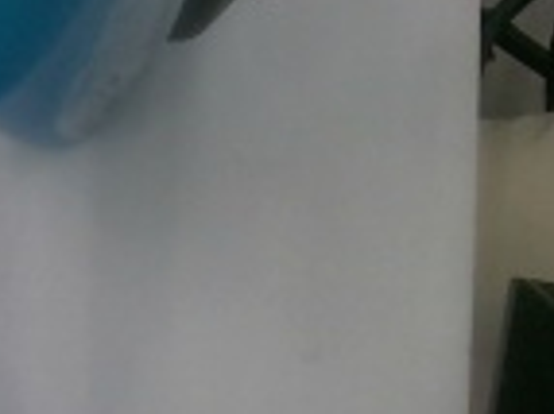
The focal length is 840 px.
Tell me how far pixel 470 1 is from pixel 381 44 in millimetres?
35

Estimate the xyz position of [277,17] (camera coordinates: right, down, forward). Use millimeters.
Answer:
(-2, -70, 329)

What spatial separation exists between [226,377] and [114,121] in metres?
0.109

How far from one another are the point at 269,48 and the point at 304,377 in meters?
0.127

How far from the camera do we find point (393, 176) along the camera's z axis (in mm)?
335

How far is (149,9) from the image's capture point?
27.0cm

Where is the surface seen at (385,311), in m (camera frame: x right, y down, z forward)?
(0.040, 0.041, 0.336)

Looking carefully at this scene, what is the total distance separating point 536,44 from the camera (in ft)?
2.941

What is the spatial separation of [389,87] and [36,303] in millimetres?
158

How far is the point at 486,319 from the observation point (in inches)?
18.30

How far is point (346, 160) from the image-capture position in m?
0.333

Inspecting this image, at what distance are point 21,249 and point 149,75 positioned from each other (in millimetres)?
83

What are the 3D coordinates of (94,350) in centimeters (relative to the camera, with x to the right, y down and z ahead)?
(-7.2, 5.6, 32.4)

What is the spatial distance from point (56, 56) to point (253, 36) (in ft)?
0.520

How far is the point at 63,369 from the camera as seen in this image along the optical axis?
0.322 meters

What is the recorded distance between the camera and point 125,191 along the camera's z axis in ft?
1.063

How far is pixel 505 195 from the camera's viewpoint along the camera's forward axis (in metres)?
0.475

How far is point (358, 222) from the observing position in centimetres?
33.4
